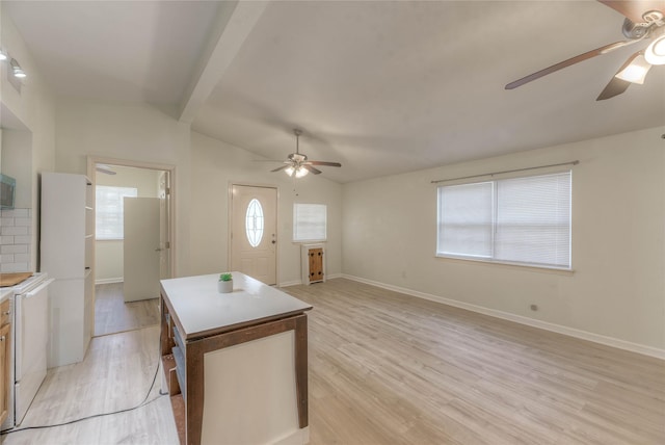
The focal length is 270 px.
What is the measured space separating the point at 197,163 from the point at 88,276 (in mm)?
2434

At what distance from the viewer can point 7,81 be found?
6.35 ft

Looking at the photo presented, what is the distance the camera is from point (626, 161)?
9.83 feet

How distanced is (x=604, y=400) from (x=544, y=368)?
0.48m

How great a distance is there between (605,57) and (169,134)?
4576mm

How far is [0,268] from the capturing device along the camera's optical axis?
234 centimetres

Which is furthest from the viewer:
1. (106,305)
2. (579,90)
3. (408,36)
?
(106,305)

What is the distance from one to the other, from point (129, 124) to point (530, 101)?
458 cm

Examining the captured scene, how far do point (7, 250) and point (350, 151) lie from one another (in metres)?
4.11

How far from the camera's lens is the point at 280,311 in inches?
62.9

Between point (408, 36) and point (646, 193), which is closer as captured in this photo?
point (408, 36)

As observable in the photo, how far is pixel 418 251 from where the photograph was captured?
505 cm

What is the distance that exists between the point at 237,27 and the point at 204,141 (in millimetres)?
3363

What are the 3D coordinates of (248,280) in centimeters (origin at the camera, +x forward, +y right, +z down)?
(240, -73, 51)

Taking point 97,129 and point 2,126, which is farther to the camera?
point 97,129

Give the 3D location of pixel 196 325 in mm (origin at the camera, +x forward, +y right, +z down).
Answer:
(1352, -671, 512)

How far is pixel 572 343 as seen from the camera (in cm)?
312

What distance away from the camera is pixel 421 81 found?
2555 millimetres

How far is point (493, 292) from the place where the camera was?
13.1 ft

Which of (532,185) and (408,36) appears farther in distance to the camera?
(532,185)

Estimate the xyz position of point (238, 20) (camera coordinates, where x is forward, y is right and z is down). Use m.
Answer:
(1.88, -0.65, -1.39)

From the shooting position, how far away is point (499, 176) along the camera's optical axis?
3943mm

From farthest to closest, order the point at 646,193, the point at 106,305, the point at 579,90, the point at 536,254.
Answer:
1. the point at 106,305
2. the point at 536,254
3. the point at 646,193
4. the point at 579,90
